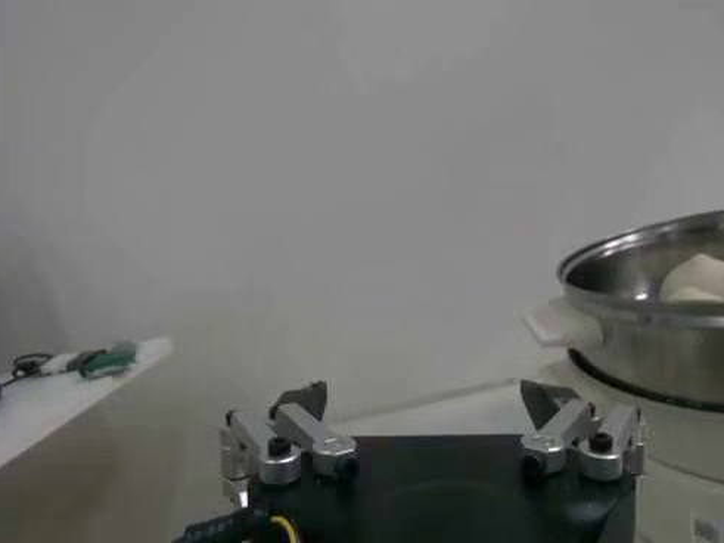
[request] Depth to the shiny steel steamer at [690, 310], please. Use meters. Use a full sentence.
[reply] The shiny steel steamer at [690, 310] lies at roughly 0.27 m from the camera.
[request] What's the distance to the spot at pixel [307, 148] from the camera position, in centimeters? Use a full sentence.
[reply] The range from the camera to the spot at pixel [307, 148] is 68 cm.
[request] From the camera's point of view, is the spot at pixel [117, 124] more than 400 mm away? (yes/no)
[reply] Yes.
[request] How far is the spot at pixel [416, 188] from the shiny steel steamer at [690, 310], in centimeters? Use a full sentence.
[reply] The real-world distance between the spot at pixel [416, 188] and the shiny steel steamer at [690, 310] is approximately 44 cm.
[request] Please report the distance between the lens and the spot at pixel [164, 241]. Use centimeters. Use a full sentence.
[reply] From the viewpoint of this photo, the spot at pixel [164, 241] is 73 cm away.
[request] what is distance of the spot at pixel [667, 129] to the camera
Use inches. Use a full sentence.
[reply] The estimated depth of the spot at pixel [667, 129] from the camera is 25 in.
